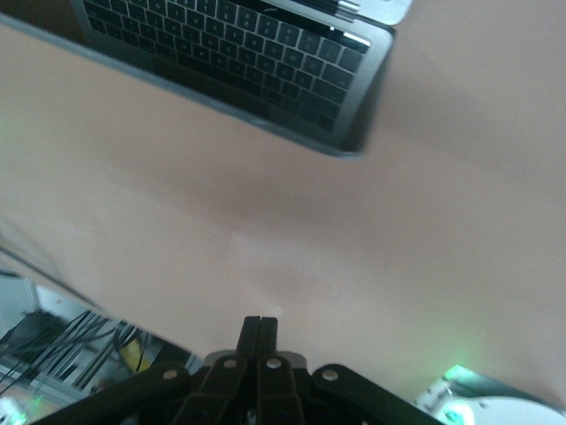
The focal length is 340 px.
Prompt: Which is nearer in depth, the surface at column 188, row 258 or the surface at column 306, row 225? Format: JSON
Response: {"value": "surface at column 306, row 225"}

